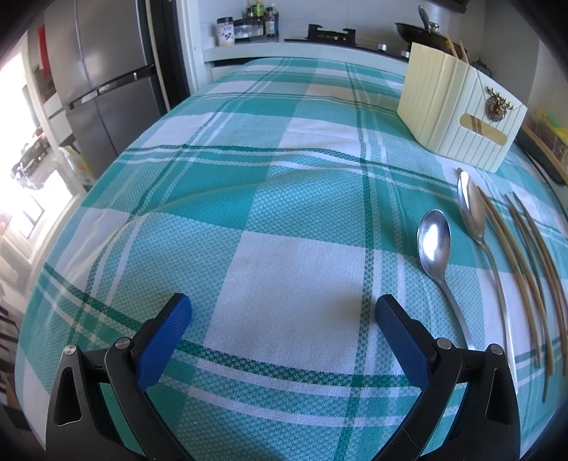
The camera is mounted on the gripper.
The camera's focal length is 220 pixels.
**Question:** What's the 3D distance the spot at pixel (217, 347) to the spot at pixel (221, 214), in mm? A rough figure will do.
**Answer:** Approx. 87 mm

**Question:** In terms of distance from the camera, by what margin does the spot at pixel (366, 173) exceed the spot at pixel (217, 347), in mm? A rough figure will do.
**Answer:** Approx. 76 mm

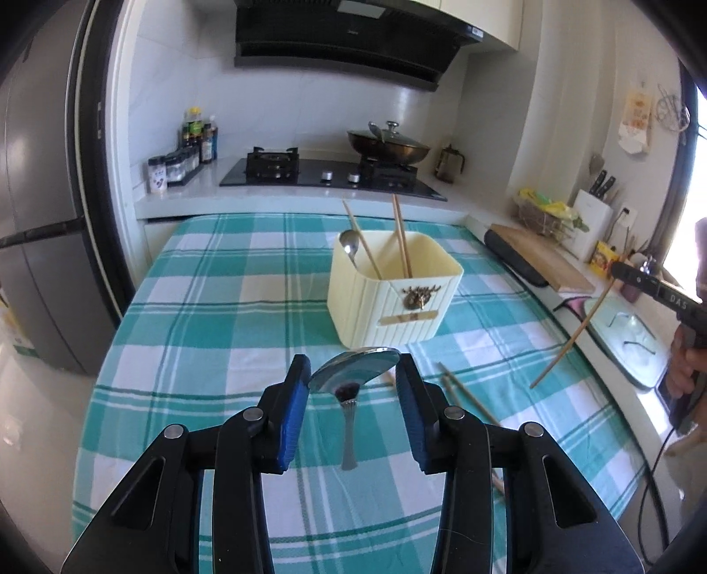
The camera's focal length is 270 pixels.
**Question:** What's the 3D distance the spot at pixel (346, 125) to the spot at pixel (330, 317), in mm? A rough figure will do.
**Answer:** Approx. 1035 mm

**Question:** In terms of distance from the camera, by what margin does the spot at pixel (522, 403) exceed the spot at pixel (386, 458), in mm? A rough figure will do.
**Answer:** Approx. 73 mm

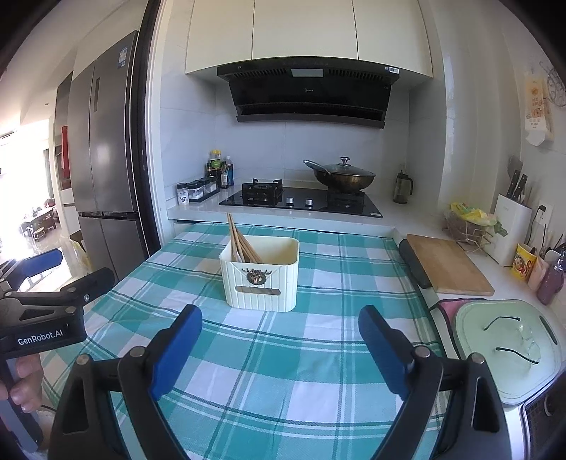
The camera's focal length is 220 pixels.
**Question:** What's the 3D distance the spot at pixel (120, 155) to the spot at pixel (197, 289), in mm? A rough figure will do.
**Answer:** Approx. 873 mm

**Question:** In terms of distance from the camera, by what margin does the spot at pixel (166, 125) exceed the spot at pixel (275, 310), in mm? A rough figure will do.
**Answer:** Approx. 356 mm

